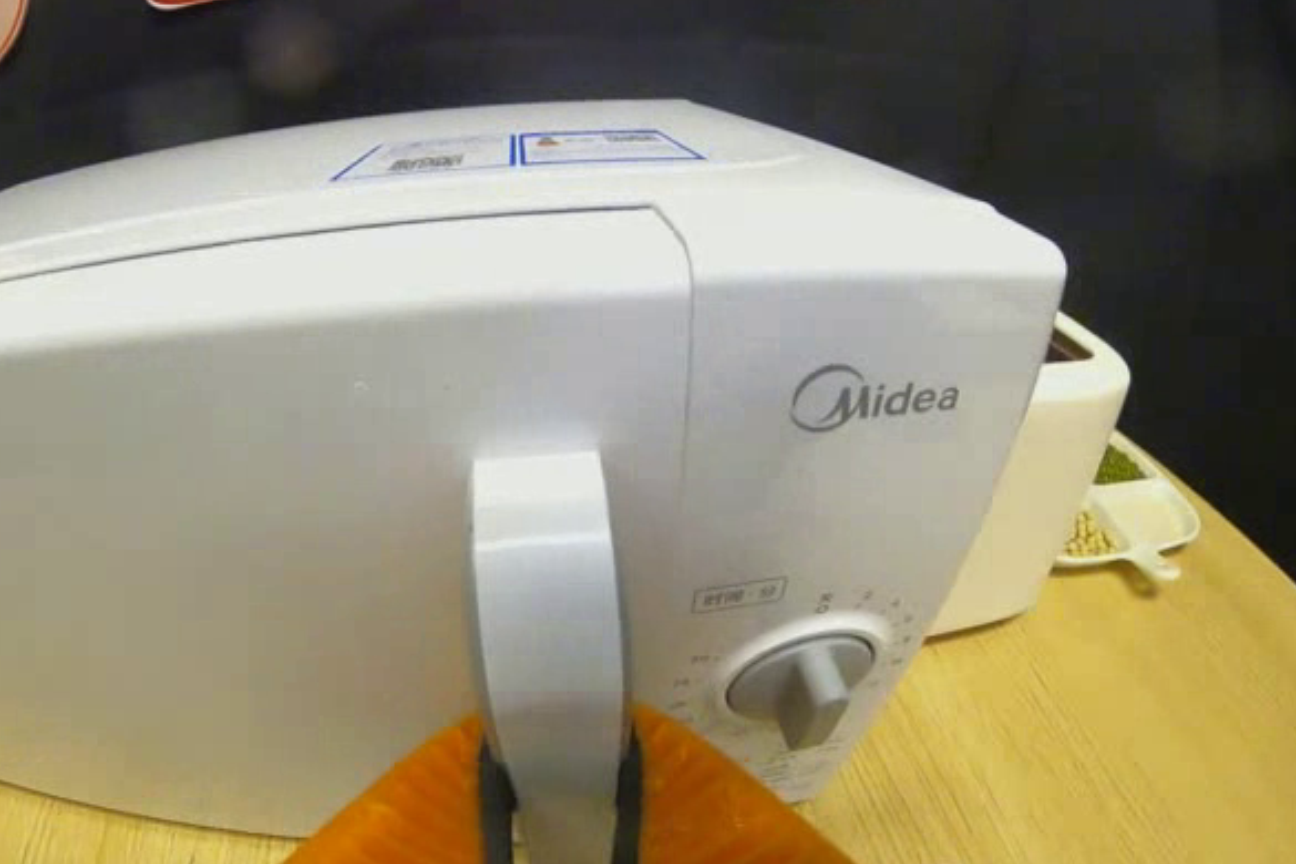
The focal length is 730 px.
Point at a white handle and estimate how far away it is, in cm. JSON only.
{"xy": [546, 570], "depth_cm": 10.0}
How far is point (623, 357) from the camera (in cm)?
10.7
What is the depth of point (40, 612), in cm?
13.7
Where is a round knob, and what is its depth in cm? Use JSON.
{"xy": [792, 685], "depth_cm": 15.4}
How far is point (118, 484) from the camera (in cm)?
11.5
